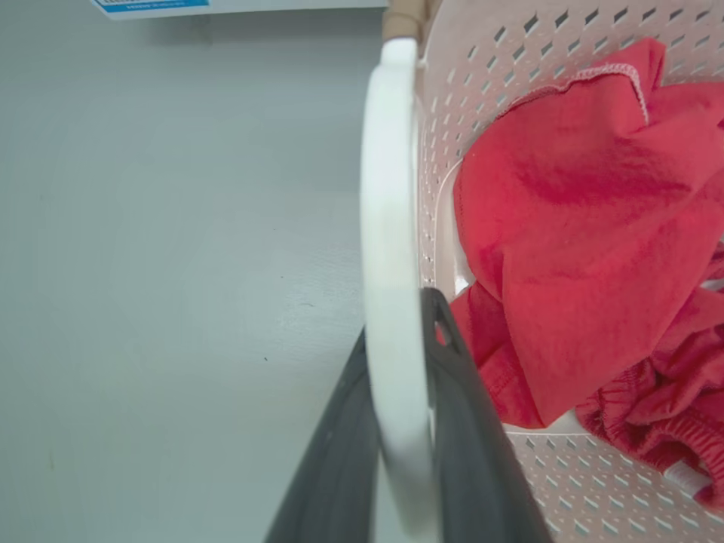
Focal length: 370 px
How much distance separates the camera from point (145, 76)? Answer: ~0.247 meters.
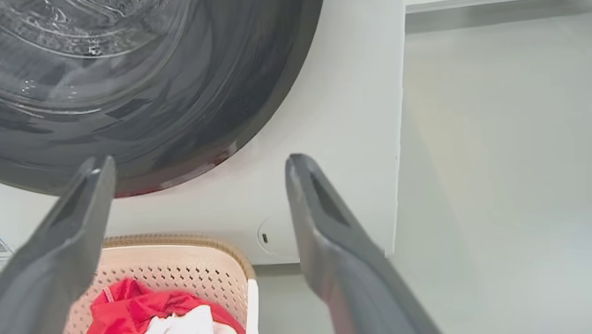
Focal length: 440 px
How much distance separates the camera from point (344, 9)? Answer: ~0.355 meters.
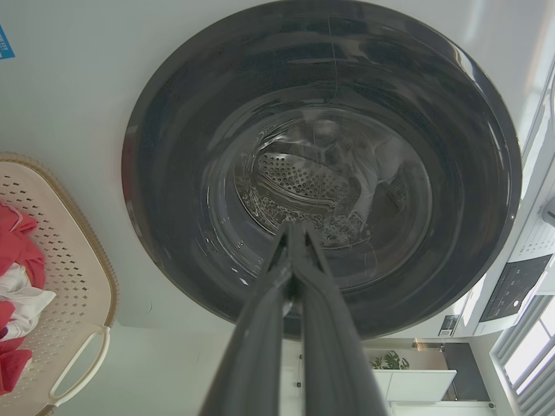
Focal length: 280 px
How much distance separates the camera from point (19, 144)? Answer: ~0.361 meters.
